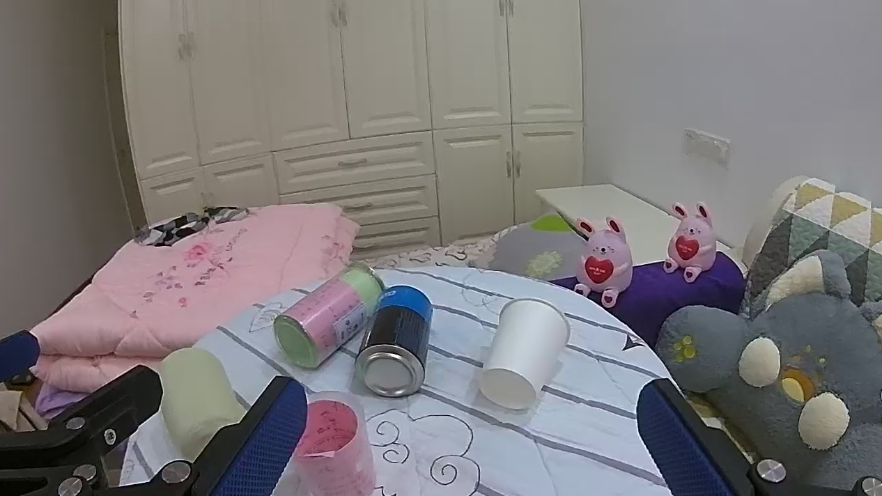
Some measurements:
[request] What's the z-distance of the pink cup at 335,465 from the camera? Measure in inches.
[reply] 9.7 in
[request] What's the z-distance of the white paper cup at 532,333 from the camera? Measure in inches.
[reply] 14.7 in
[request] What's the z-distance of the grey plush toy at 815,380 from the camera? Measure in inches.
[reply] 20.4 in
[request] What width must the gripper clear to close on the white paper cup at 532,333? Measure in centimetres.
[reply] 6.1 cm
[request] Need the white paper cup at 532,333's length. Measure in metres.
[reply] 0.103 m
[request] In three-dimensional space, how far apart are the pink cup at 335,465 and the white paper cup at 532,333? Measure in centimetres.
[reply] 20.3 cm
